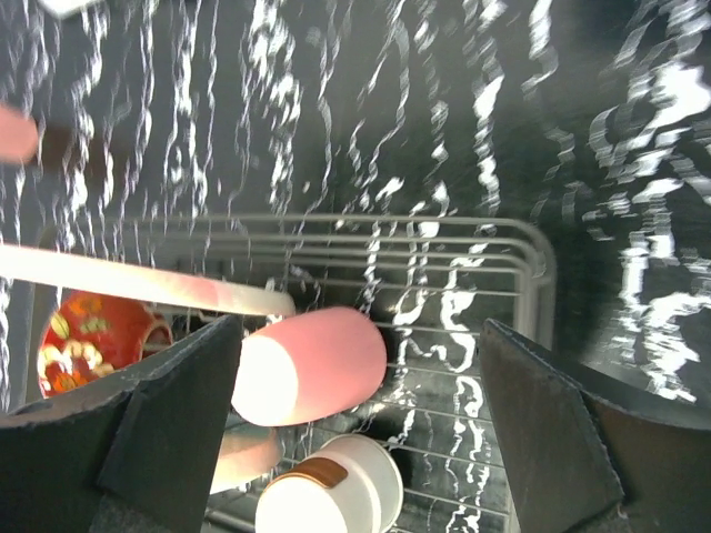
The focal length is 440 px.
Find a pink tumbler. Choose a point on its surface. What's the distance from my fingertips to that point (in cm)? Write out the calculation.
Where the fingertips would meet: pixel (354, 328), depth ≈ 14.9 cm
Pink tumbler: pixel (317, 361), depth ≈ 25.4 cm
Ahead = object depth - fingertip depth = 25.4 - 14.9 = 10.5 cm
Right of the fingertips ≈ -2.3 cm
Down from the fingertips ≈ 3.3 cm
Total distance = √(ahead² + right² + down²) = √(10.5² + (-2.3)² + 3.3²) = 11.2 cm
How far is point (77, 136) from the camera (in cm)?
53.1
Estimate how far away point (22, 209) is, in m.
0.569
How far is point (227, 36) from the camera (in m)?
0.441
